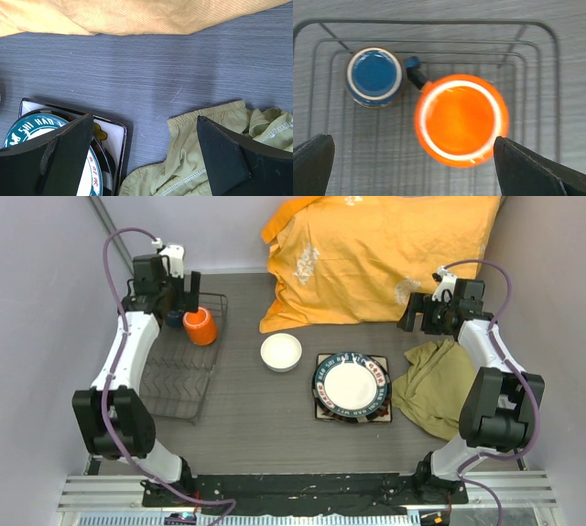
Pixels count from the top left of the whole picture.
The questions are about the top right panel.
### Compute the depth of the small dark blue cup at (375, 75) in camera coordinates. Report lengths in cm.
Around 26.3 cm.

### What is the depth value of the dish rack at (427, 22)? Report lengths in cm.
About 36.6 cm from the camera.

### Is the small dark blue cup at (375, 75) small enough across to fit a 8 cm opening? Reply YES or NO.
YES

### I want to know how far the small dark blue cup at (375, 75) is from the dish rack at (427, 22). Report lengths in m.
0.141 m

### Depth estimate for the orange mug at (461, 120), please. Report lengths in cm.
Approximately 24.4 cm.

